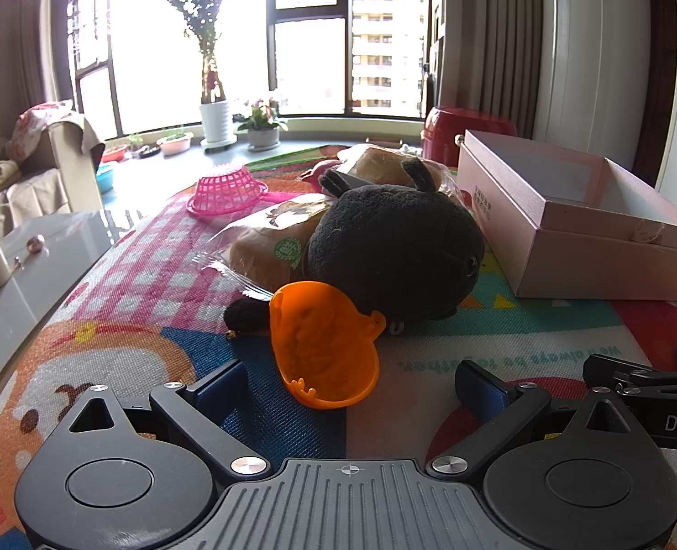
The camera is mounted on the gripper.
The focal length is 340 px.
The wrapped bread roll near (266, 247) lies at roughly 18.8 centimetres from the camera.
Between the orange toy mold near (322, 348) and the play mat near (142, 266), the nearer to the camera turns out to be the orange toy mold.
The point at (306, 382) has a depth from the camera of 13.5 centimetres.
The point at (180, 278) appears at a camera distance of 21.5 centimetres.
From the viewpoint of this photo, the point at (177, 294) is 20.2 centimetres away.
